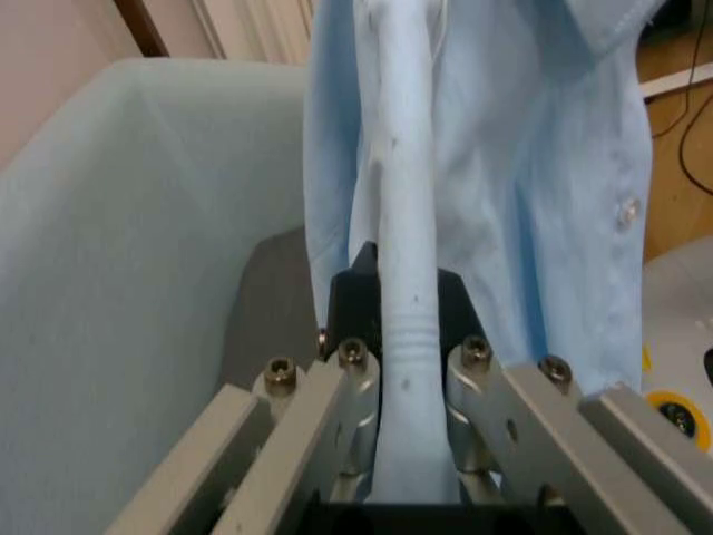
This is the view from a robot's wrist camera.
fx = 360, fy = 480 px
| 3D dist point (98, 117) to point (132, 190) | 10 cm |
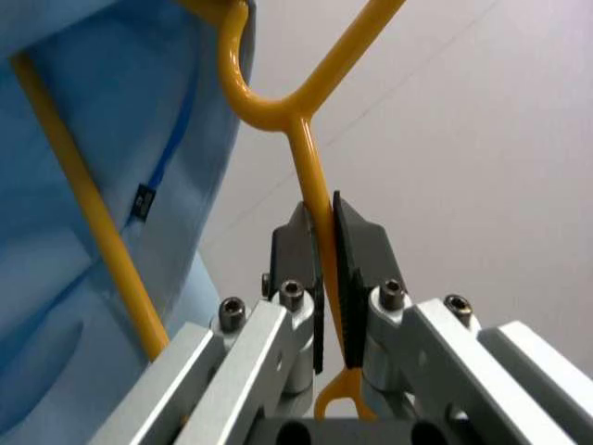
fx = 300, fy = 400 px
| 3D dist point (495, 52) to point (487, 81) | 7 cm |
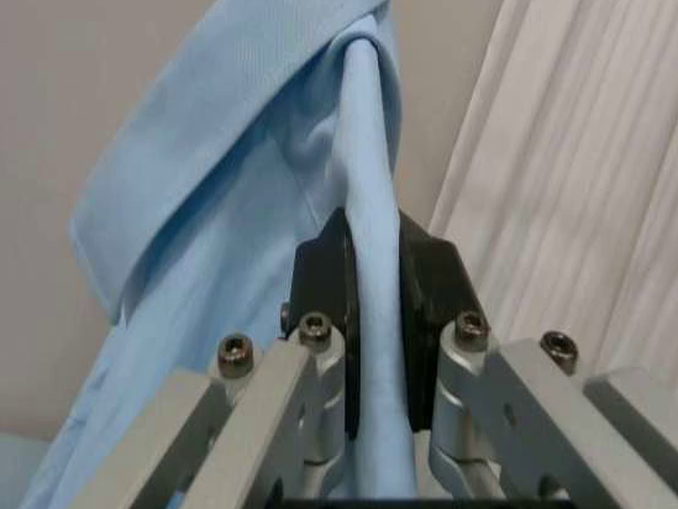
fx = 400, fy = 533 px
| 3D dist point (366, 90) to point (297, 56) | 3 cm |
